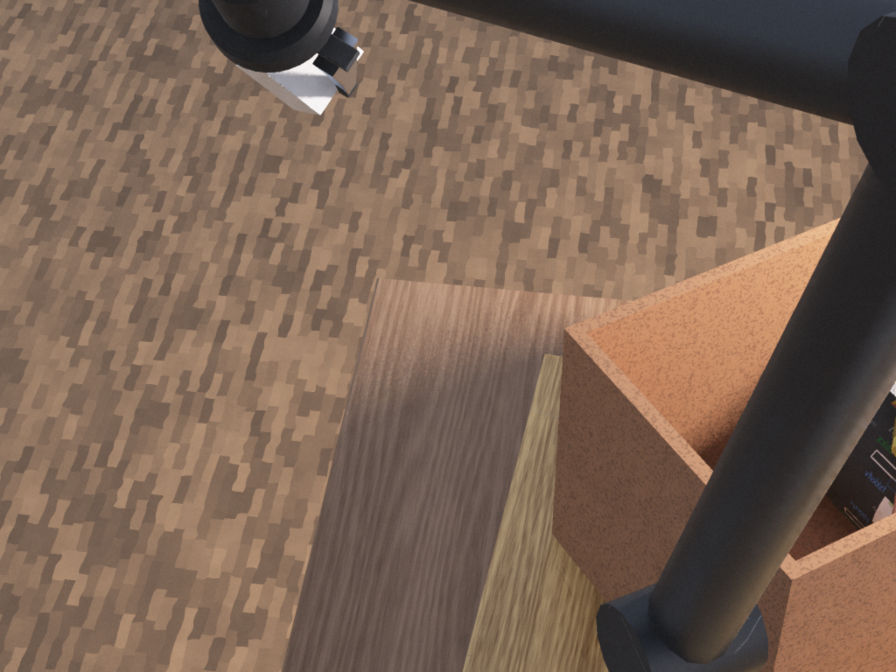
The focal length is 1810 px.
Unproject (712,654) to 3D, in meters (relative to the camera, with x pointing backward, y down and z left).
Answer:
(-0.783, 0.137, -0.114)

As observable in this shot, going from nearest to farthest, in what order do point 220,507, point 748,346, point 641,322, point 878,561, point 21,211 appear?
point 878,561 → point 641,322 → point 748,346 → point 220,507 → point 21,211

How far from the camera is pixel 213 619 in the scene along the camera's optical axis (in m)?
1.882

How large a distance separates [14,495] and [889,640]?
1.273m

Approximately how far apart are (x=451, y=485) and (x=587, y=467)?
0.135 m

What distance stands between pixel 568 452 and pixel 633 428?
0.303ft

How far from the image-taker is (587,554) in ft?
3.477

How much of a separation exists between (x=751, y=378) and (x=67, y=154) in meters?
1.556

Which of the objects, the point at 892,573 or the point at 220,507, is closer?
the point at 892,573

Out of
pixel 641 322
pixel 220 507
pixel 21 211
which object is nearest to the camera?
pixel 641 322

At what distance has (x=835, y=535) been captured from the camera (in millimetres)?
1092

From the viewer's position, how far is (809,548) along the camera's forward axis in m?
1.085

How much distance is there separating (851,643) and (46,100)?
185.4 centimetres

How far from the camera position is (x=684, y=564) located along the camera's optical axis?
73.8 cm

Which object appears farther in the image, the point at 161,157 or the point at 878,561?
the point at 161,157

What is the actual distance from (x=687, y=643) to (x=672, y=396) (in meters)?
0.300

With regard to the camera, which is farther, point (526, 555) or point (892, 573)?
point (526, 555)

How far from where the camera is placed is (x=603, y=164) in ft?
8.003

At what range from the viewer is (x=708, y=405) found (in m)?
1.083

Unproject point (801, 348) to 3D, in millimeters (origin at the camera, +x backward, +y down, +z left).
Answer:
(-597, 4, -116)

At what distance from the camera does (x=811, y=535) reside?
1.092m

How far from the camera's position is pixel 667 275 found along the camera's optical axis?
2.275 meters

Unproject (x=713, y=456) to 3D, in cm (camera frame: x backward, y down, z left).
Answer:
(-112.1, 7.4, -16.4)
